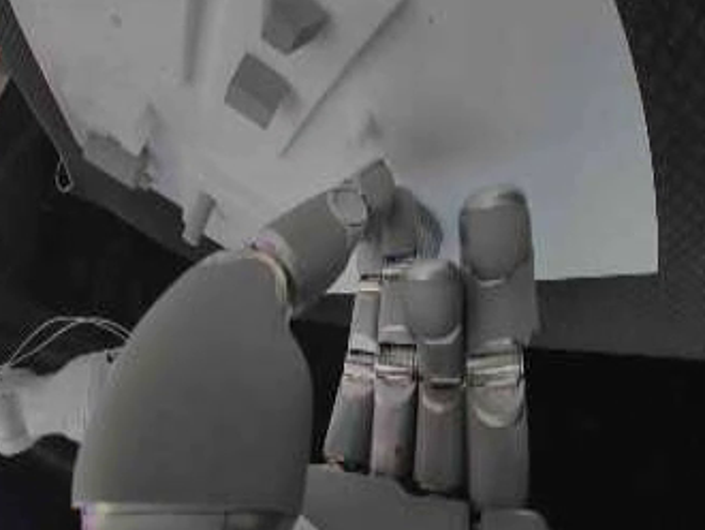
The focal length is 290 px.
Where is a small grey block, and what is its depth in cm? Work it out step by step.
Pixel: (255, 88)
Opposite edges: (241, 114), (269, 69)
Span in the image = sqrt((269 - 241)^2 + (114 - 69)^2) = 53 px
True span: about 1.9 cm
Distance from the camera = focal length * true span / span in the image = 290 * 1.9 / 53 = 10.4 cm
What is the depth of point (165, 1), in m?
0.087
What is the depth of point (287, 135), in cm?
14.1
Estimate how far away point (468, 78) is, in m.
0.083
